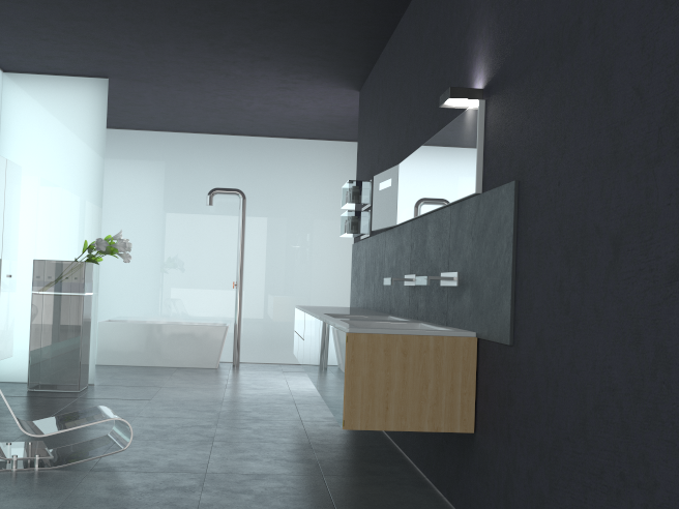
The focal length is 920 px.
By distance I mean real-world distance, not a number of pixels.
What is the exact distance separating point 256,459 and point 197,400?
340cm

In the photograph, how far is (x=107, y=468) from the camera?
248 inches

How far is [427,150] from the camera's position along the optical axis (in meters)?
6.65

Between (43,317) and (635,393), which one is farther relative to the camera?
(43,317)

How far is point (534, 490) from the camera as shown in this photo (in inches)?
159

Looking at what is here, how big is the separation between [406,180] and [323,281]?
791 cm

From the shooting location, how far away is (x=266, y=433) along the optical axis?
315 inches

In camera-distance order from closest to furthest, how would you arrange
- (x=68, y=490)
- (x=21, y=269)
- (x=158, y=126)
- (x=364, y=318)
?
1. (x=68, y=490)
2. (x=364, y=318)
3. (x=21, y=269)
4. (x=158, y=126)

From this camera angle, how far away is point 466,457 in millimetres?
5276

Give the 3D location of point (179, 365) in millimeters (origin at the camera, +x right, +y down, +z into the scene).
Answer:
(-2427, 1689, 13892)

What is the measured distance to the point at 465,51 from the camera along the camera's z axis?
5762 millimetres

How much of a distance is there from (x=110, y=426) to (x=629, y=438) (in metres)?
5.91

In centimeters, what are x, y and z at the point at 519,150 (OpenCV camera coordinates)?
(88, -51, 449)

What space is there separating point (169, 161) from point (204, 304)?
7.97 ft

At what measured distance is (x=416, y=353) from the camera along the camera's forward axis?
5.06 meters

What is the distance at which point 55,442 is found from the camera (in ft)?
23.6

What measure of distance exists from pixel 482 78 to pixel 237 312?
9.65 metres

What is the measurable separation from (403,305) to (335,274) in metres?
7.84

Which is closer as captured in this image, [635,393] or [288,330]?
[635,393]

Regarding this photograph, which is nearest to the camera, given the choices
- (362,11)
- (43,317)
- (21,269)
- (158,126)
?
(362,11)

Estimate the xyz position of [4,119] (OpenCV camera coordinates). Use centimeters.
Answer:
(-408, -164, 1117)

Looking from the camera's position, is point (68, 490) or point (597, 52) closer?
point (597, 52)

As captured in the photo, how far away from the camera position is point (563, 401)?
12.2 ft
